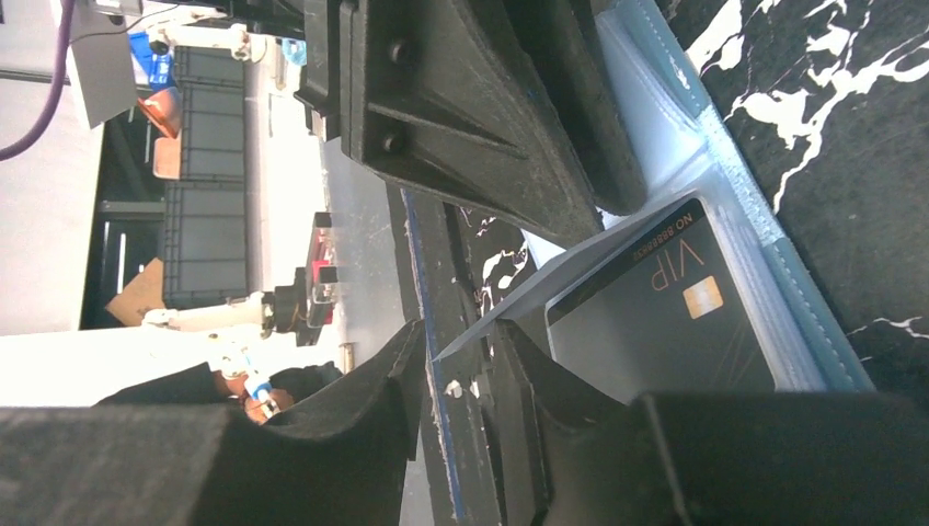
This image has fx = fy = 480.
L/R offset to the dark VIP card (cm; positive means left): -6.4
measured depth of the dark VIP card (cm): 15.9
